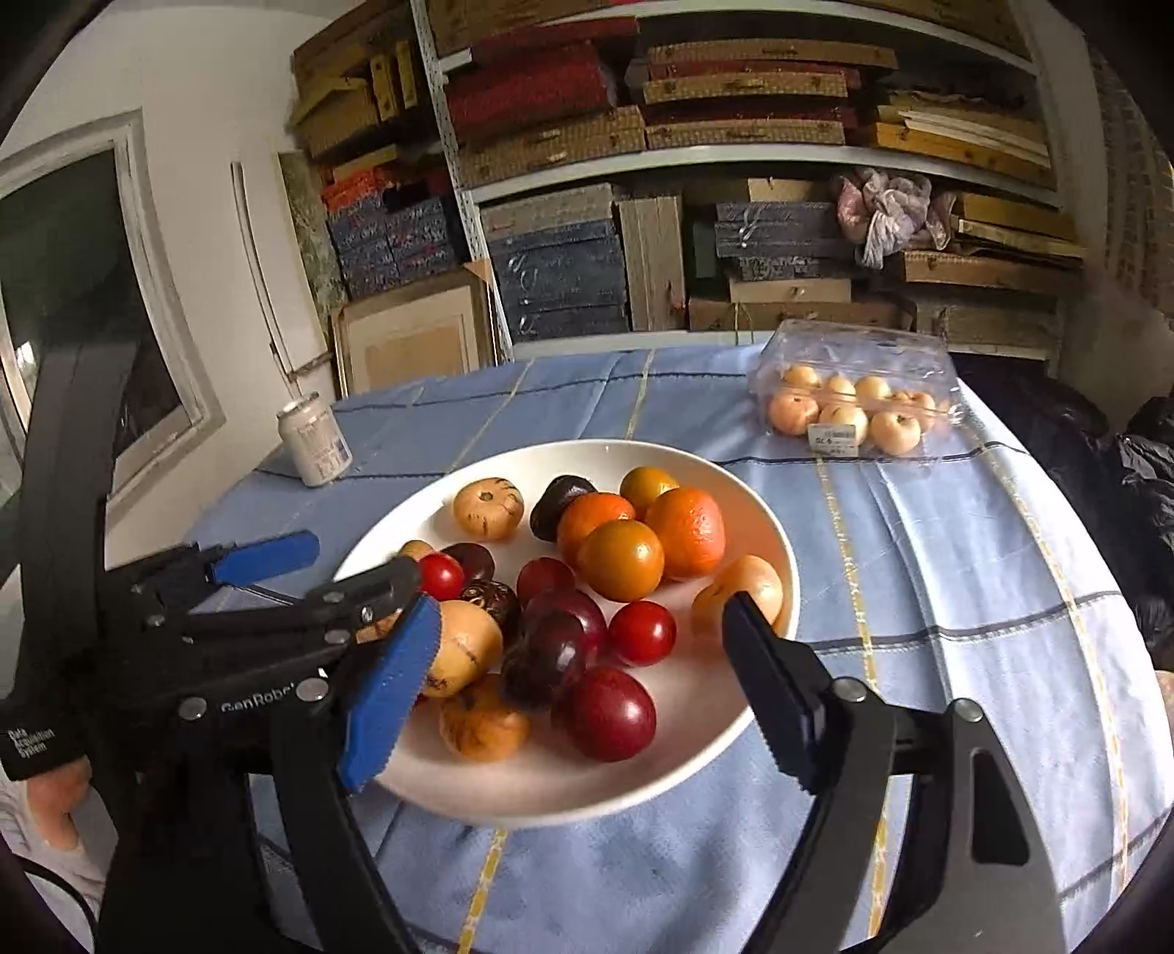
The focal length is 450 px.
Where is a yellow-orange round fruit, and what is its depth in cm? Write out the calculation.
Location: (588, 511)
Edge pixels: (558, 547), (619, 495)
Apparent size = sqrt((619 - 558)**2 + (547 - 495)**2) = 80 px
Physical size ~ 4.2 cm
Distance from the camera = focal length * physical size / apparent size = 450 * 4.2 / 80 = 23.6 cm
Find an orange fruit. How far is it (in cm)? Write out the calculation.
Location: (687, 518)
Edge pixels: (672, 489), (705, 574)
Apparent size = sqrt((705 - 672)**2 + (574 - 489)**2) = 91 px
Physical size ~ 4.6 cm
Distance from the camera = focal length * physical size / apparent size = 450 * 4.6 / 91 = 22.7 cm
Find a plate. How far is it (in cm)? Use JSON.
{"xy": [548, 783], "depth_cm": 15.1}
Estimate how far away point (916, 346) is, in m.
0.283
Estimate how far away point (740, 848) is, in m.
0.123
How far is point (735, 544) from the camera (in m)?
0.231
